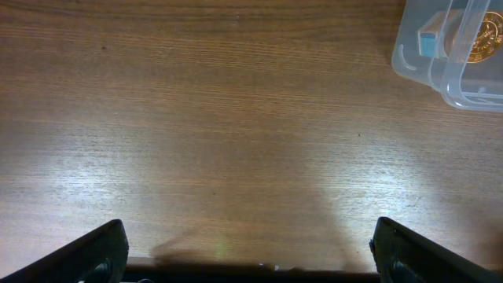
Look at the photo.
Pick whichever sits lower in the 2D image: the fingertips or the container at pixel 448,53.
The fingertips are lower in the 2D image.
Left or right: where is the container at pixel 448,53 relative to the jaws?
For the container at pixel 448,53, it's right.
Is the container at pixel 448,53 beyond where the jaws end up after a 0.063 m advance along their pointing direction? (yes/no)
Yes.
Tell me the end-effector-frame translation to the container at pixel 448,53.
Shift 0.128 m to the right, 0.052 m up and 0.103 m forward.
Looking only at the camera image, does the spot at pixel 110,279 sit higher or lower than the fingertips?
In the camera image, the spot at pixel 110,279 appears lower than the fingertips.
